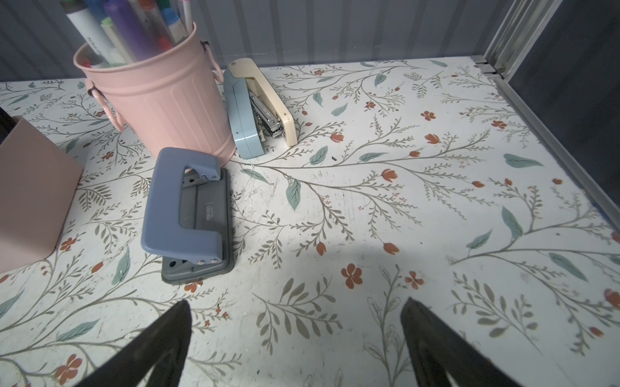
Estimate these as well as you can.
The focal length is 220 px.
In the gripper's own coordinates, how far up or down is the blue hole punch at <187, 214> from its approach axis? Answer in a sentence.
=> The gripper's vertical error to the blue hole punch at <187, 214>, expressed in its own frame, is 2.3 cm down.
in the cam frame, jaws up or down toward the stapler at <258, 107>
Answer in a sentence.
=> In the camera picture, the jaws need to travel toward the stapler at <258, 107> by going up.
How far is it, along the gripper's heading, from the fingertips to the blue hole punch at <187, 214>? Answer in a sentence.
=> Ignoring sideways offset, the blue hole punch at <187, 214> is ahead of the fingertips along the gripper's axis by 10.8 cm.
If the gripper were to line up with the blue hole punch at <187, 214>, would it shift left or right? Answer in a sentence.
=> Relative to my fingers, the blue hole punch at <187, 214> is on my left.
